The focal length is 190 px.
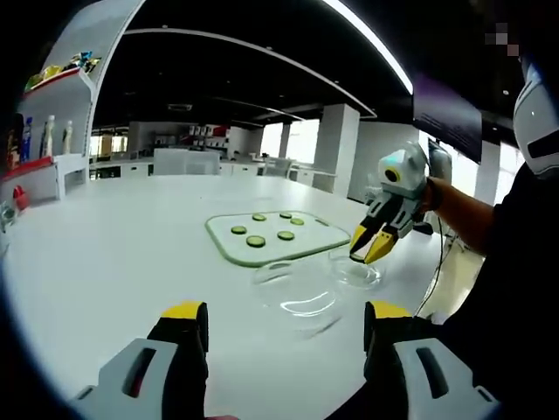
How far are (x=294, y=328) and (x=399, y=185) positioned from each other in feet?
0.808

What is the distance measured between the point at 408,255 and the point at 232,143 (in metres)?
6.134

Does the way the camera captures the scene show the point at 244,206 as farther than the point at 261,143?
No

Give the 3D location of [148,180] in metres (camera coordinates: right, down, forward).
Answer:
(-0.678, -0.162, 0.725)

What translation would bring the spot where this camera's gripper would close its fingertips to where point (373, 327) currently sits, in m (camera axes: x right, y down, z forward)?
(0.046, 0.006, -0.053)

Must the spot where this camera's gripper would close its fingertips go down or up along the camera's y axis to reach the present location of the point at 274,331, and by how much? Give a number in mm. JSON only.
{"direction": "down", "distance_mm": 61}

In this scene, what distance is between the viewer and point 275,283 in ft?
0.727

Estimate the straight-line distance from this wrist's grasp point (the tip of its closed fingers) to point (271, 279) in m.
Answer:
0.113

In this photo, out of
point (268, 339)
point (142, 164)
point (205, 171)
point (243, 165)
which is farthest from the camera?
point (243, 165)

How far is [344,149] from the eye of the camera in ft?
14.409

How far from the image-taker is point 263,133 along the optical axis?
5953 millimetres

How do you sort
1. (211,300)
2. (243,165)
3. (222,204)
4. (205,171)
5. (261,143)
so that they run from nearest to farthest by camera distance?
1. (211,300)
2. (222,204)
3. (205,171)
4. (243,165)
5. (261,143)

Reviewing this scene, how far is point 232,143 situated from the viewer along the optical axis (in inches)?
221.25

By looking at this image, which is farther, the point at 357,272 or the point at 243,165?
the point at 243,165

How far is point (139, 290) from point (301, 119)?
20.633 ft

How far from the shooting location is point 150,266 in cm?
19.4

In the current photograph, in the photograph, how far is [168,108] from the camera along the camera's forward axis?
4.279 metres

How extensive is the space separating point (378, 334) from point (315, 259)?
0.765 ft

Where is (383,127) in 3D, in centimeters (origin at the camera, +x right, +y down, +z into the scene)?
(282.6, -246.8, 435.1)

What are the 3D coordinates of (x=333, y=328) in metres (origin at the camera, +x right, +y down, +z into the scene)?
(0.049, 0.118, 0.159)

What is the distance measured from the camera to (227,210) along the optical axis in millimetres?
465

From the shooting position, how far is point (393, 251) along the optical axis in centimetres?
36.4

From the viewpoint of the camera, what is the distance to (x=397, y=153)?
0.242 m

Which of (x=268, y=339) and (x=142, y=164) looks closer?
(x=268, y=339)

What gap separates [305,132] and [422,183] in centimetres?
600.0

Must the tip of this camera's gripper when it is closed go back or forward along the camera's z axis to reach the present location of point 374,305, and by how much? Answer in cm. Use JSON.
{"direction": "back", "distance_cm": 3.1}

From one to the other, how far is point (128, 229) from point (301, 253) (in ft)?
1.102
